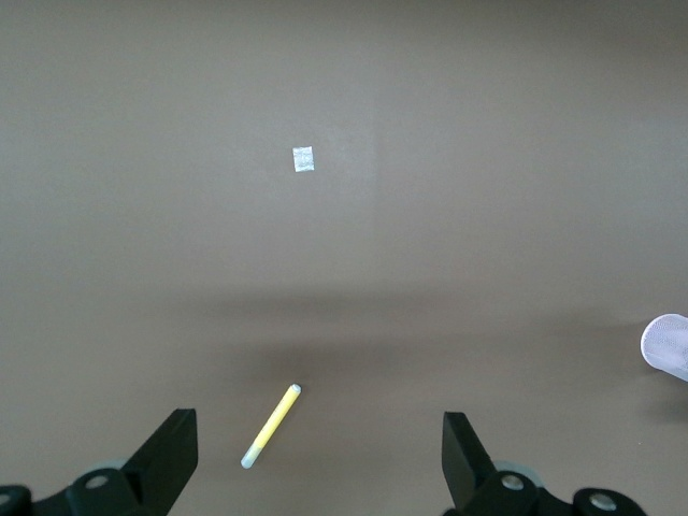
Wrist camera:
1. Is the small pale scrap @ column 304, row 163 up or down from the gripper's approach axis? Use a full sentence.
For pointing at the small pale scrap @ column 304, row 163, the required vertical shift in the gripper frame is up.
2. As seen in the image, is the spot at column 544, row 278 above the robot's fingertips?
Yes.
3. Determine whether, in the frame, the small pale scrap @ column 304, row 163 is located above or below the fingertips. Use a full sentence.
The small pale scrap @ column 304, row 163 appears above the fingertips in the frame.
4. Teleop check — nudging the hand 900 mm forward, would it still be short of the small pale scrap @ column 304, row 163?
no
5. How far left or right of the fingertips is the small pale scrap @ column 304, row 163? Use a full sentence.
The side-to-side move that centers the gripper on the small pale scrap @ column 304, row 163 is 44 mm left.
